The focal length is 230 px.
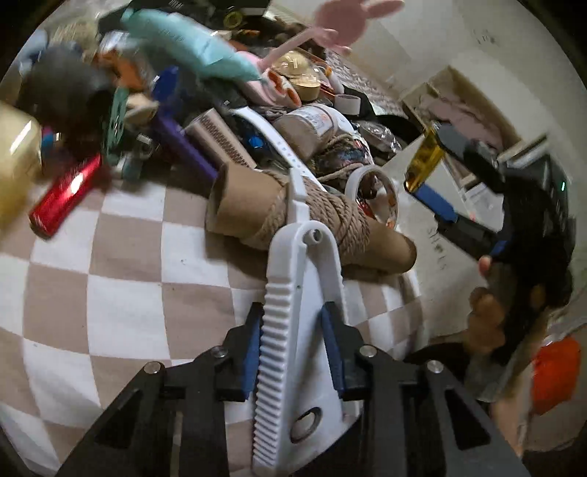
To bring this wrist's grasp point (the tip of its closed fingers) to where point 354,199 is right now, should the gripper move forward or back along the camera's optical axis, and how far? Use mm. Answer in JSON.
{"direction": "forward", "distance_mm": 76}

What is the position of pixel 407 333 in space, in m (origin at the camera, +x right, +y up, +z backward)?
(0.130, -0.092, -0.216)

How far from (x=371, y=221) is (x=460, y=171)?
1.383 m

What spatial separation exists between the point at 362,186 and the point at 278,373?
22.5 cm

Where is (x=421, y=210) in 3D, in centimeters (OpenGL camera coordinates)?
(19.5, 6.1, -29.2)

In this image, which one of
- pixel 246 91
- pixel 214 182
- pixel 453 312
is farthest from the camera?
pixel 453 312

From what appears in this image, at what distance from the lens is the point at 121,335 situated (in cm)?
7.4

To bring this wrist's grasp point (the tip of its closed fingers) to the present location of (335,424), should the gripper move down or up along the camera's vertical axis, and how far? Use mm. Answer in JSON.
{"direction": "down", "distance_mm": 79}

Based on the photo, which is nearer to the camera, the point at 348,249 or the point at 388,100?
the point at 348,249

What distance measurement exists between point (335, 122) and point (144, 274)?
0.223 metres

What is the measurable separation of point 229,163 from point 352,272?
0.441 ft

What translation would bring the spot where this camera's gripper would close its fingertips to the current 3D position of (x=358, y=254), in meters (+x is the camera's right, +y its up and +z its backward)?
(0.047, 0.032, -0.023)

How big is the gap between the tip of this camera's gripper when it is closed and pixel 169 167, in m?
0.127

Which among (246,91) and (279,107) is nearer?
(246,91)

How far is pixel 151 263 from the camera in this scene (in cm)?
9.8

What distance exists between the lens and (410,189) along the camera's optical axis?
6.76 inches

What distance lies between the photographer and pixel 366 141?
32.2 cm

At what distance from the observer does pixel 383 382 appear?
0.060 metres

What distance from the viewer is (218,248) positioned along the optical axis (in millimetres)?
126

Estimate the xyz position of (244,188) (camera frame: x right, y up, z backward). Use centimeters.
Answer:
(-2.2, 3.0, -10.4)

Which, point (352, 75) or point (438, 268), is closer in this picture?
point (438, 268)

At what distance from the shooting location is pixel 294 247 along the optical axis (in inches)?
3.76

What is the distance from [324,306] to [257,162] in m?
0.131

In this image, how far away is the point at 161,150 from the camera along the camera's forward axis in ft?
0.387

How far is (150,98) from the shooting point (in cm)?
10.9

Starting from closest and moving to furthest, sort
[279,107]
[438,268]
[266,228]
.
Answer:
[266,228] < [279,107] < [438,268]

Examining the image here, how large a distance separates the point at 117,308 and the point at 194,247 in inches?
2.17
